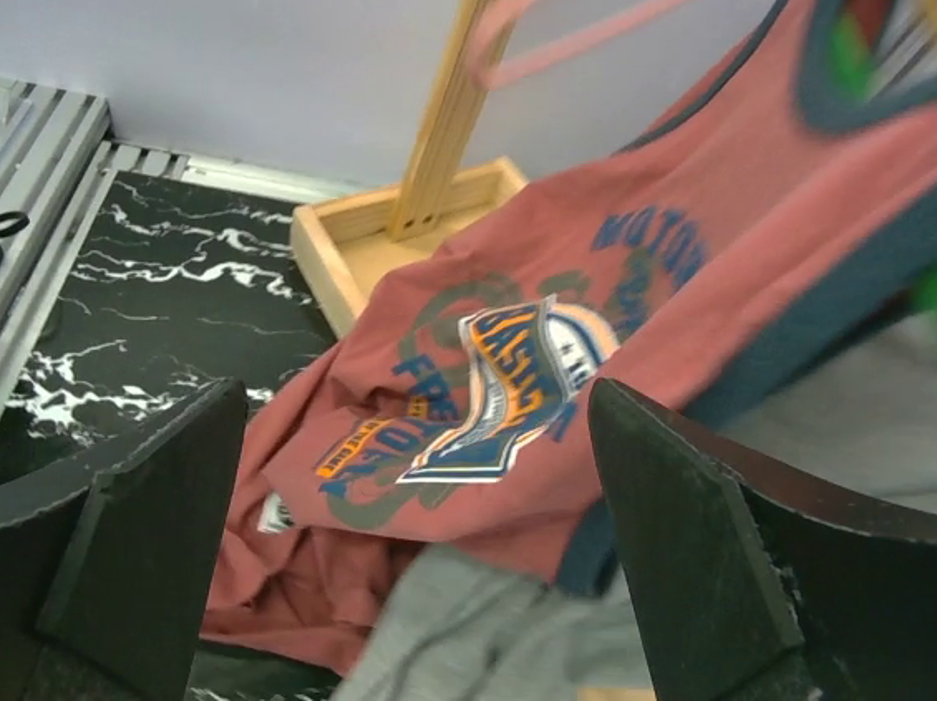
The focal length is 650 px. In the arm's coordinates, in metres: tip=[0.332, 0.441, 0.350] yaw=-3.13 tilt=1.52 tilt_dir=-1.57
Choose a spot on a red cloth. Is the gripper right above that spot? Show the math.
Red cloth: at (436, 426)
Spot straight below the gripper: (311, 649)
Gap right in the picture ~ 0.063 m
Gap up in the picture ~ 0.120 m
Picture right, in the arm's axes = (cos(yaw), sin(yaw)) = (cos(-3.13), sin(-3.13)) = (-1.000, -0.012)
Picture up, in the arm's axes = (-sin(yaw), cos(yaw)) = (0.012, -1.000)
Move = gap right * picture right + gap up * picture up = 0.063 * (-1.000, -0.012) + 0.120 * (0.012, -1.000) = (-0.062, -0.121) m
Goal = tip + move = (0.332, 0.441) + (-0.062, -0.121) = (0.270, 0.320) m
Length of the move = sqrt((-0.062)**2 + (-0.121)**2) = 0.136 m
Lined up (within 0.02 m)? 0.136 >= 0.02, so no
